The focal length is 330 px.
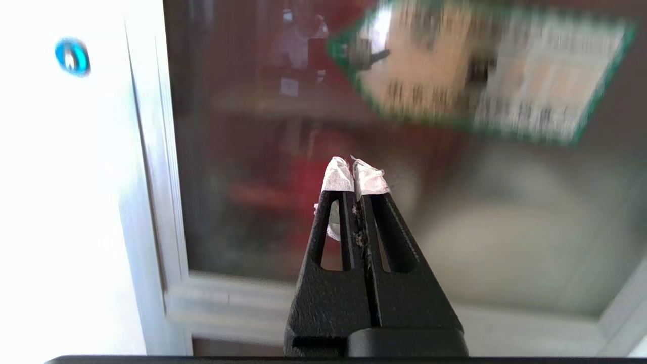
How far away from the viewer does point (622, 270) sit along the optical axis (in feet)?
1.31

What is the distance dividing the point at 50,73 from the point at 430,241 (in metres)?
0.63

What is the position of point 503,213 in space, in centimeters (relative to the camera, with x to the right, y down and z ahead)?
(21.4, 3.7, 38.2)

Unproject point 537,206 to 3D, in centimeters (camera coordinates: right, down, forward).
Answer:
(24.9, 2.8, 37.2)

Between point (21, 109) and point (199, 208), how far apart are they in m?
0.42

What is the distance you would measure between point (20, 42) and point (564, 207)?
2.612 feet

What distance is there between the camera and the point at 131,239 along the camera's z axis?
38.8 cm

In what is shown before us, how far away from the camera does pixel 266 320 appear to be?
0.43 meters

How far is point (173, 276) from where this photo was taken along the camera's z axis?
420mm

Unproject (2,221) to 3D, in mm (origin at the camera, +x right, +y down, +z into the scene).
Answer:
(-647, 80, 645)

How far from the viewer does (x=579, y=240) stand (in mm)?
388

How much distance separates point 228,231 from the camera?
399mm

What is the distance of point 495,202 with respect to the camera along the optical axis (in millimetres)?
374

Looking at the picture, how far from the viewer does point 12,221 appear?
0.64m

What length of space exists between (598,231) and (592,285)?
87 mm

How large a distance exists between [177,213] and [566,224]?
46.4cm

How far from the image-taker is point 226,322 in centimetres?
43.6
